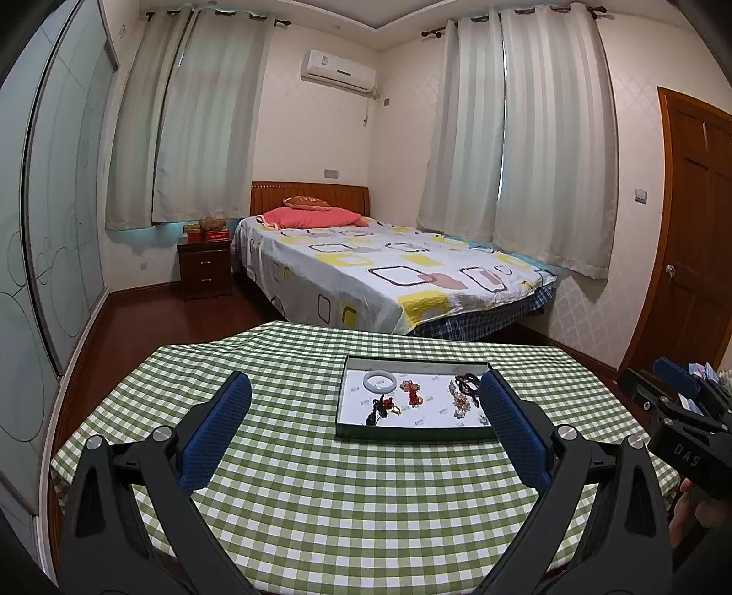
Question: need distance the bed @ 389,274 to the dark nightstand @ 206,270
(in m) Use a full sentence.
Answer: The dark nightstand @ 206,270 lies at a distance from the bed @ 389,274 of about 1.652 m.

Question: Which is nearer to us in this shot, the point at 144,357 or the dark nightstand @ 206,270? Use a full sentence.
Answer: Looking at the point at 144,357 and the dark nightstand @ 206,270, the camera sits closer to the point at 144,357.

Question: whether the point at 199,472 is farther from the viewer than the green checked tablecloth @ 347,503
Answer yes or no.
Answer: no

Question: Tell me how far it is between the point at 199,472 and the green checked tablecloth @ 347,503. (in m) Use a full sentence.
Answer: The distance of the point at 199,472 from the green checked tablecloth @ 347,503 is about 0.320 m.

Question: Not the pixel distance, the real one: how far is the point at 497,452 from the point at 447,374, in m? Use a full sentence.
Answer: Measured in 3D, the distance from the point at 497,452 to the point at 447,374 is 0.237 m.

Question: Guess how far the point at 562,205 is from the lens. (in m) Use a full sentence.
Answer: The depth of the point at 562,205 is 1.440 m.

